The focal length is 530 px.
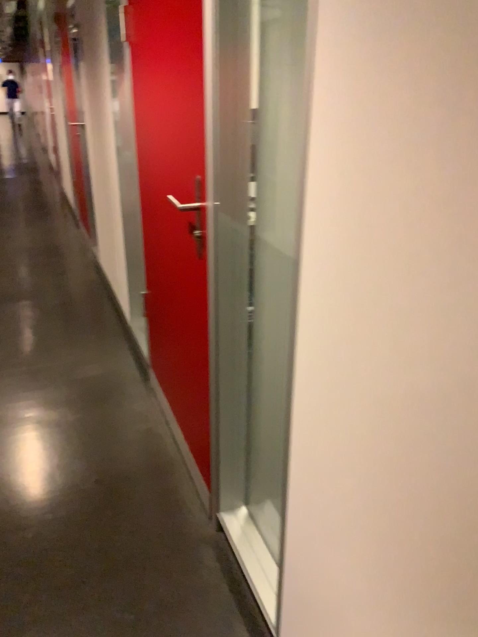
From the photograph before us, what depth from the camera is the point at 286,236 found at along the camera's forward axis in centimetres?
124

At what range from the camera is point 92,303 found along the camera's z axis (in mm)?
3566

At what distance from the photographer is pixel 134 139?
2.39 m

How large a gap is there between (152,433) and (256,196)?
131cm

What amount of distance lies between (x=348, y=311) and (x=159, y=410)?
1.74 m

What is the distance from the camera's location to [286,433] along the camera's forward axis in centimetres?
129

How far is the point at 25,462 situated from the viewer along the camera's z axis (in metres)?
2.06

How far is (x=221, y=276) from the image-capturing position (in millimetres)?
1421

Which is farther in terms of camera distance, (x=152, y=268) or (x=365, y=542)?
(x=152, y=268)

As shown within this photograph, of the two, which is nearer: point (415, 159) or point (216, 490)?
point (415, 159)

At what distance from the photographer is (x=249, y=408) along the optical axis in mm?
1552

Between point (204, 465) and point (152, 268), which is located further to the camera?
point (152, 268)

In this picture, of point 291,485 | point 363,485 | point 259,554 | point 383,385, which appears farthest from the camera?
point 259,554

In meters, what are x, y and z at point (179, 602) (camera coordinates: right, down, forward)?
(-0.17, 0.83, 1.52)

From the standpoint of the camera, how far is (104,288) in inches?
151

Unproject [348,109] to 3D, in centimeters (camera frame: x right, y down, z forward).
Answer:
(15, -28, 73)

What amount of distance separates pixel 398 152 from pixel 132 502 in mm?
1604

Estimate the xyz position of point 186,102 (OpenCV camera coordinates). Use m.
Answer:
(-0.14, -0.57, 1.44)

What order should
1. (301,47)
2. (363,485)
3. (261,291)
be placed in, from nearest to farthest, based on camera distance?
(363,485), (301,47), (261,291)

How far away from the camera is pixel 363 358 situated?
2.55 ft

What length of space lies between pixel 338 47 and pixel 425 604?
767 millimetres

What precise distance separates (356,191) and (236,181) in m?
0.62

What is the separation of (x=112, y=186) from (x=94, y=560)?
2046 millimetres
